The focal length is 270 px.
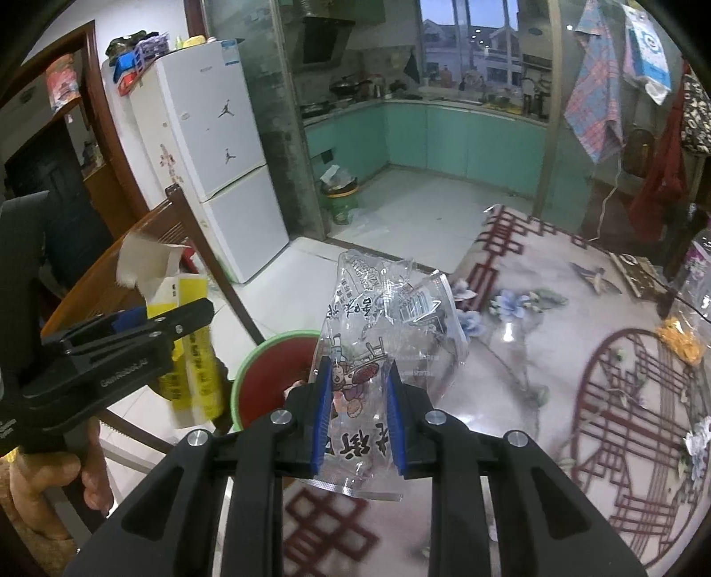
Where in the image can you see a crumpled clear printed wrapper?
(387, 337)

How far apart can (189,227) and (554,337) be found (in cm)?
63.1

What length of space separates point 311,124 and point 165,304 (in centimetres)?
181.1

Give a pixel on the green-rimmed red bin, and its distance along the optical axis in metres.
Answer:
[267,377], 0.494 metres

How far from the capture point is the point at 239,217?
1.416 m

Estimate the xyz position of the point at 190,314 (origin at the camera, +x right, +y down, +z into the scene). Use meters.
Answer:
(-0.104, 0.009, 0.149)

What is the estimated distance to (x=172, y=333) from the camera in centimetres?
13.1

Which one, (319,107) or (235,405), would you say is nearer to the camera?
(235,405)

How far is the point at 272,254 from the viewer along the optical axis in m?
1.754

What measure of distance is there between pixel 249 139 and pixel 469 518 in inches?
64.58

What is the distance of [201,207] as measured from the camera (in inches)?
48.44

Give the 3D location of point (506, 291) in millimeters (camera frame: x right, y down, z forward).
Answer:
(240, -13, 392)

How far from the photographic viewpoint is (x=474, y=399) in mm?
287

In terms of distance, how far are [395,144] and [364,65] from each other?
1168mm

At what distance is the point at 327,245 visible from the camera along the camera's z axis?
1.789m

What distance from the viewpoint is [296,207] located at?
1777 mm

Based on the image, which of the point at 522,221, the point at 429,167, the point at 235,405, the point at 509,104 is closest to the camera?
the point at 235,405

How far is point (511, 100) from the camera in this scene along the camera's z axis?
1.733 meters

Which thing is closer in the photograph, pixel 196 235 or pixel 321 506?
pixel 321 506
